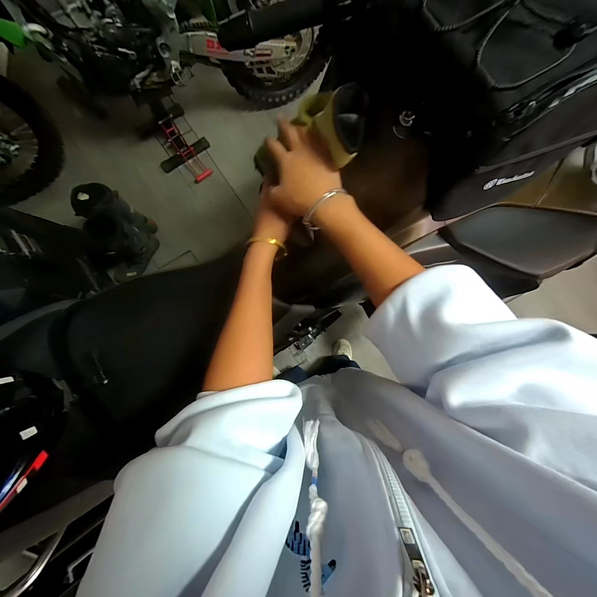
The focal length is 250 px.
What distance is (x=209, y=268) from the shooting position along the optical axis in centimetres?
66.1

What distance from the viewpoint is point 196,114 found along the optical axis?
152.6cm

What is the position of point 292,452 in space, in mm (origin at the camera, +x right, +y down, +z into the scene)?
(-6, 145, 239)

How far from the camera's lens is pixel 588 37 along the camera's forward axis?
0.734 ft

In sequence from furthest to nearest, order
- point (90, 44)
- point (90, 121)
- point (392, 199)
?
1. point (90, 121)
2. point (90, 44)
3. point (392, 199)

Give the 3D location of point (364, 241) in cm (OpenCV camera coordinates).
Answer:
(7.1, -6.1, 27.3)

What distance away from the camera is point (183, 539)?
158 mm

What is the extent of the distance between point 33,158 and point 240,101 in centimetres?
117.4

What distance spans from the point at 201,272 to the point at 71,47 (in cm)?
103.6

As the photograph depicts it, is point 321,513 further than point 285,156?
No

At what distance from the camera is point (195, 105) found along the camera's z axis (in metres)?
1.52

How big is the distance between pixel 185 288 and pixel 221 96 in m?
1.57

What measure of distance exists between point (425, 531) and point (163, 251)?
1.52 meters

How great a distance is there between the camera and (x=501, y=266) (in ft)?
1.39

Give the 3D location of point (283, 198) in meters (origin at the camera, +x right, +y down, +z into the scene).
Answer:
(-0.019, -0.125, 0.315)

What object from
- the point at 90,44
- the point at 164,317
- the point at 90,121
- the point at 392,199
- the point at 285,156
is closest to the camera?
the point at 285,156

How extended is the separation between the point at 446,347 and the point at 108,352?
1.599 feet

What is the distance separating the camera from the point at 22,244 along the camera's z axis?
0.53 metres

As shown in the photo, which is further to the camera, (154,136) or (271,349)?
(154,136)

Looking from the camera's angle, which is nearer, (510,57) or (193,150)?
(510,57)

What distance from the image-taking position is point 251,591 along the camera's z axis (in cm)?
15.2

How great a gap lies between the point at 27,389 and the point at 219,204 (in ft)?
4.51

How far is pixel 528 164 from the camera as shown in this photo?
281mm
